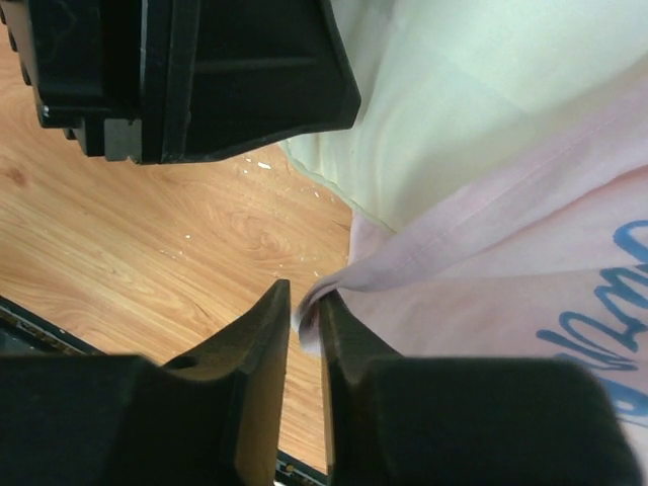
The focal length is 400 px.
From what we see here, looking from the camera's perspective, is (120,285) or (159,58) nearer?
(159,58)

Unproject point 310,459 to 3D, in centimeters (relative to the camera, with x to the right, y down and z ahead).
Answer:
(-0.9, 18.1, 32.3)

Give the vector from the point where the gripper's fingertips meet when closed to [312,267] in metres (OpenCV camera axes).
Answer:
(0.000, -0.001, 0.119)

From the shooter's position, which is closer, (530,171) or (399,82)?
(530,171)

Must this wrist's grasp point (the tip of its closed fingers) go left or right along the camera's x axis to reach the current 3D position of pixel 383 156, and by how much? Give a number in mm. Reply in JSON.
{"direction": "right", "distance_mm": 39}

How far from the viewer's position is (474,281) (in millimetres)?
167

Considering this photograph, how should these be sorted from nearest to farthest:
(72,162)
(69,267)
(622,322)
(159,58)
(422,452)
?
(422,452) → (159,58) → (622,322) → (72,162) → (69,267)

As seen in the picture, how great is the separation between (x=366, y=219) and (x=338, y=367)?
0.161m

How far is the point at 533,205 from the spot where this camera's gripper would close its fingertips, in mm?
95

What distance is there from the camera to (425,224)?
151 mm

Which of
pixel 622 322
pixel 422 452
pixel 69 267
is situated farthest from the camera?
pixel 69 267

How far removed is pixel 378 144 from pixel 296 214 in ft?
0.254

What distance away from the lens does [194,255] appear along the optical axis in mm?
284

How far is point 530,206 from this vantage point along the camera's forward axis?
15.2 centimetres

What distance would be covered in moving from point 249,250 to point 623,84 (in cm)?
21.8

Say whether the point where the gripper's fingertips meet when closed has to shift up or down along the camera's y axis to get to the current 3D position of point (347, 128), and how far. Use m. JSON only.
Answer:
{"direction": "up", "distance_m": 0.063}

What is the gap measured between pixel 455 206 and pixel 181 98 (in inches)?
4.14

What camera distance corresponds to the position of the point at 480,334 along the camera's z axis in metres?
0.162

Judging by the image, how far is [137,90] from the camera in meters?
0.084

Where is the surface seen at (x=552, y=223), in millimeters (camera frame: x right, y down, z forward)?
(92, -7, 155)

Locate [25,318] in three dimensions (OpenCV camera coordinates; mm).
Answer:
(-261, 69, 343)

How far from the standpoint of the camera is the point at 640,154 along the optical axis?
14.5cm

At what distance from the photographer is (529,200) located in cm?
15.2

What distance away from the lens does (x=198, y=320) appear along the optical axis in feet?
0.990

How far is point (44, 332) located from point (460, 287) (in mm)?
356

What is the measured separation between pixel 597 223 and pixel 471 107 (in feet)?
0.244

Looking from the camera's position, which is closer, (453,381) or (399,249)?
(453,381)
